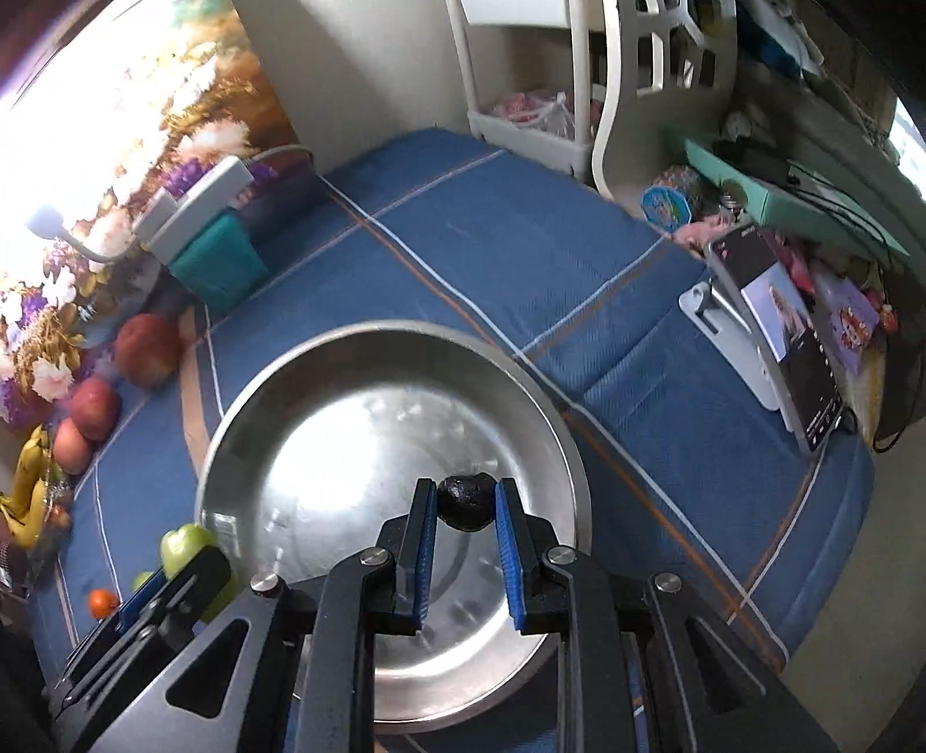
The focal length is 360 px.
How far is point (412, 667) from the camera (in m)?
0.151
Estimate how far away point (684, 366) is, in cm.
20.3
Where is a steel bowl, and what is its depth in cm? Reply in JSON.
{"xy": [243, 415], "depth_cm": 20.3}
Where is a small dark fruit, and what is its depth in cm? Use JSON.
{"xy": [466, 501], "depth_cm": 12.2}
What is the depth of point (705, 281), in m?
0.206
